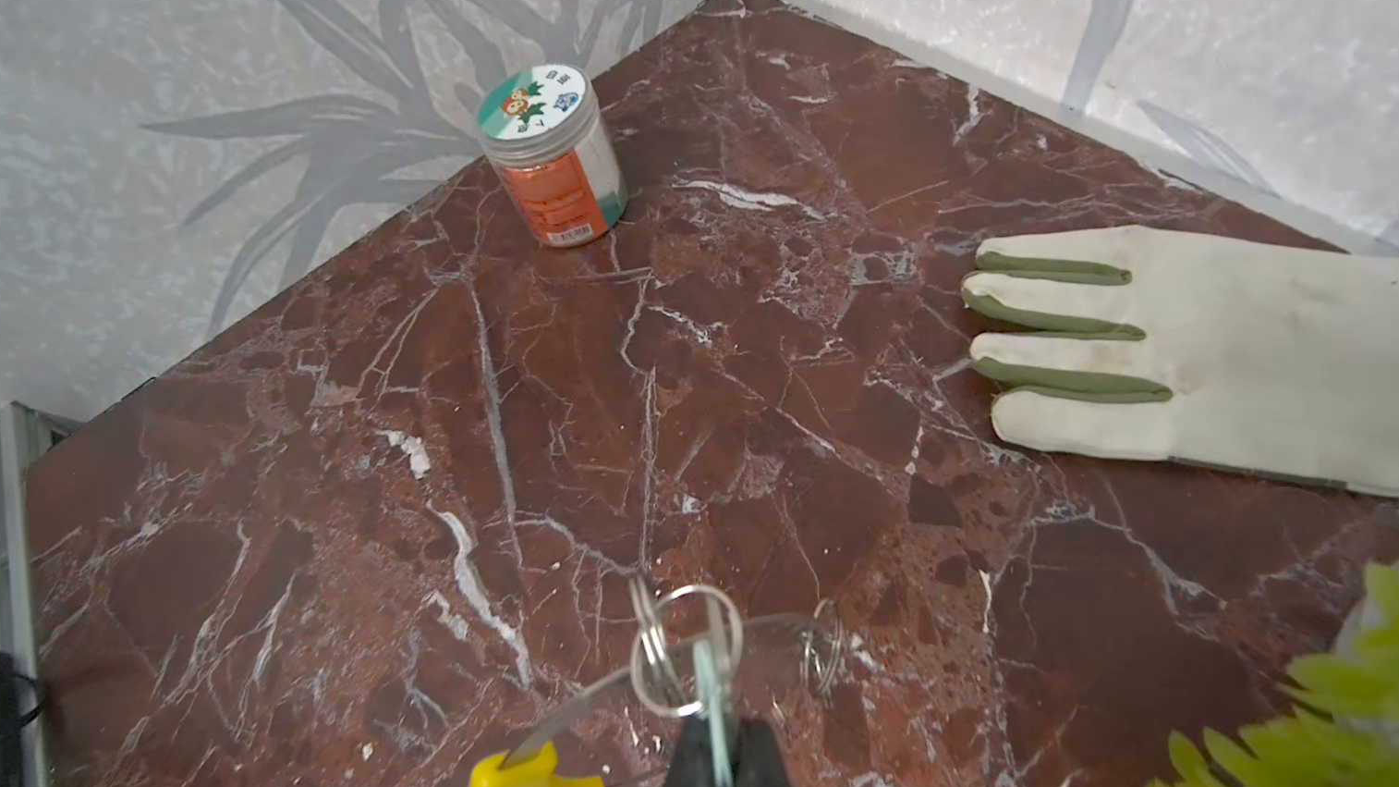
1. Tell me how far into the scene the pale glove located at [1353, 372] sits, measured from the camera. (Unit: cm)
30.5
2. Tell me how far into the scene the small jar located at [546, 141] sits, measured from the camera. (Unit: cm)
39.9
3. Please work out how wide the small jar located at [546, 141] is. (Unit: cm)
7.6
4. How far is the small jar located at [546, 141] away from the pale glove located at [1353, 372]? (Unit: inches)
17.8
